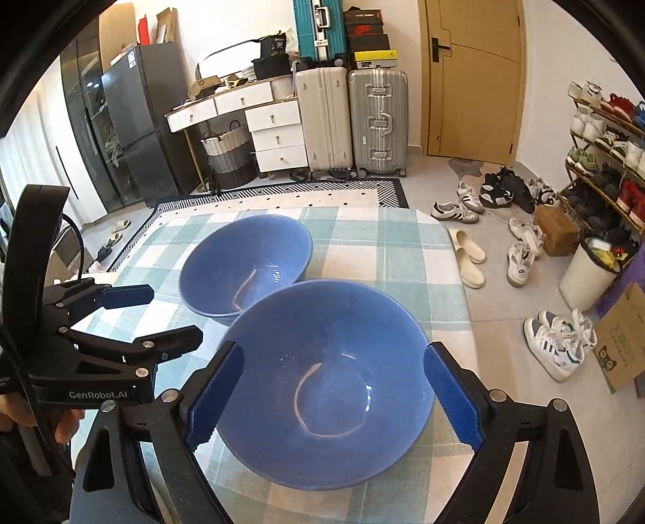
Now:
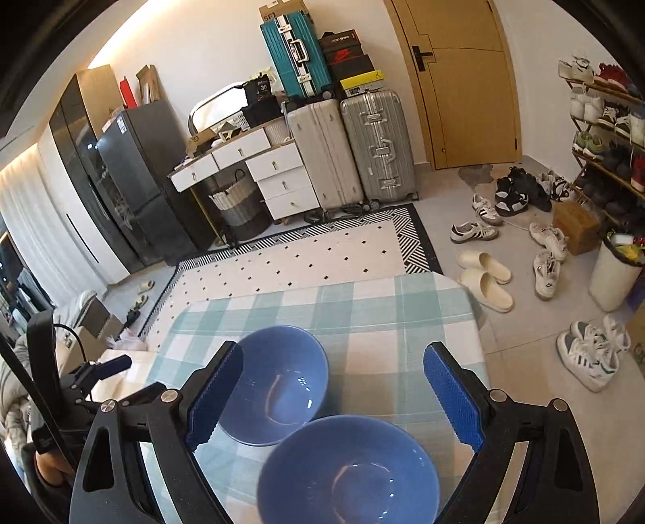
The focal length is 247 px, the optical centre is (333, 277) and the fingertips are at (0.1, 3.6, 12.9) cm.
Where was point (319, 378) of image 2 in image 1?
[298, 264]
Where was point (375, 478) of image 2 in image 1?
[350, 381]
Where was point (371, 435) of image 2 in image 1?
[353, 306]
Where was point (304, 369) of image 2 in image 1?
[281, 262]
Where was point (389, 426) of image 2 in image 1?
[374, 293]
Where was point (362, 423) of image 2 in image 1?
[345, 290]
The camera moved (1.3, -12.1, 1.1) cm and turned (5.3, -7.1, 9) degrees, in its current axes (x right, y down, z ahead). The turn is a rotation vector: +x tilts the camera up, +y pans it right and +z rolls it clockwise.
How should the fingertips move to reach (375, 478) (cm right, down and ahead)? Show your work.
Same point in image 1: (350, 381)
Lens distortion: too large to triangulate
Depth by eye ≈ 22.5 cm
Right of the camera ≈ 5.2 cm
Down from the camera ≈ 24.7 cm
Offset = (right, down, depth) - fingertips = (5.2, 24.7, 22.5) - (0.1, 3.6, 12.9) = (5.1, 21.1, 9.6) cm
Would closing now pinch that exact spot? no
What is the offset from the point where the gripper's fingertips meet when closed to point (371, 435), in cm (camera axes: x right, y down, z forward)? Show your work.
Same point in image 1: (353, 306)
Lens distortion: too large to triangulate
Depth by eye ≈ 22.6 cm
Right of the camera ≈ 4.1 cm
Down from the camera ≈ 17.2 cm
Offset = (right, down, depth) - fingertips = (4.1, 17.2, 22.6) - (0.1, 3.6, 12.9) = (4.0, 13.6, 9.7) cm
Would closing now pinch that exact spot? no
